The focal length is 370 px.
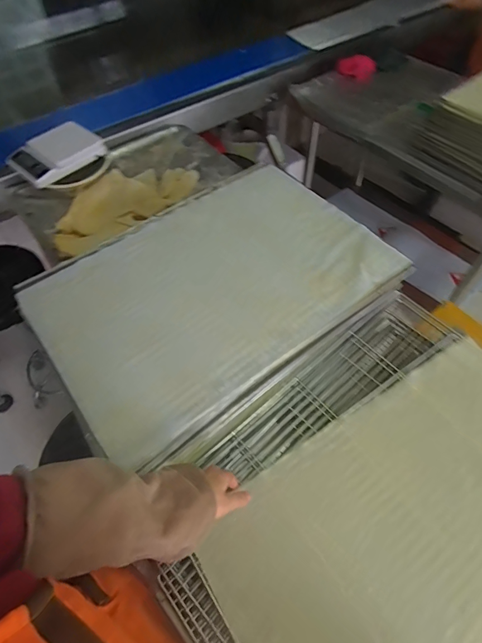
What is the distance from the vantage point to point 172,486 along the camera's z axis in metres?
0.436

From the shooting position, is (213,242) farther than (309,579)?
Yes

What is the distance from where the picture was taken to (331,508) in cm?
54.3

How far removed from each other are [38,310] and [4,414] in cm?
101.8

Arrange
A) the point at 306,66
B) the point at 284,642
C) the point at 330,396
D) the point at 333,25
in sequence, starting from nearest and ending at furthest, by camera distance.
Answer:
1. the point at 284,642
2. the point at 330,396
3. the point at 306,66
4. the point at 333,25

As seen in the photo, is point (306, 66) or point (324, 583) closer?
point (324, 583)

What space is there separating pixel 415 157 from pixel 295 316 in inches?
34.03

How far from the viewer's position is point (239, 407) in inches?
24.91

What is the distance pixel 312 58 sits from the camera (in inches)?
53.15

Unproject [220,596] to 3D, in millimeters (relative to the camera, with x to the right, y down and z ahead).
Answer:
(-28, 363, 492)

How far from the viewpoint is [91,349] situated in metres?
0.582

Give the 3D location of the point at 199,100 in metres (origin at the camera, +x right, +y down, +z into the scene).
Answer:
(-0.137, -0.729, 1.233)

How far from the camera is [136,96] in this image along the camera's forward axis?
142.7 cm

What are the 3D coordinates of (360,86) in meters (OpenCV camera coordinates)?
(0.431, -0.848, 1.349)

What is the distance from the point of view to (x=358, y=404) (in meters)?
0.632

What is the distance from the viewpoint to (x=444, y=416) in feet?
1.993

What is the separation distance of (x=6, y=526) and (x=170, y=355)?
0.296 m

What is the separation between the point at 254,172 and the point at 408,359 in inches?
20.02

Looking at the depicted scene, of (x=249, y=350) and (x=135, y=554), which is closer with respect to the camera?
(x=135, y=554)

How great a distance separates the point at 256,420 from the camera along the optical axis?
0.635 metres

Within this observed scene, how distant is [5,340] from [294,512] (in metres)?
1.443

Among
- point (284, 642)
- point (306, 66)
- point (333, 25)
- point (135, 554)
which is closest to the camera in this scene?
point (135, 554)

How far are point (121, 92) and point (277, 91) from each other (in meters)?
0.571
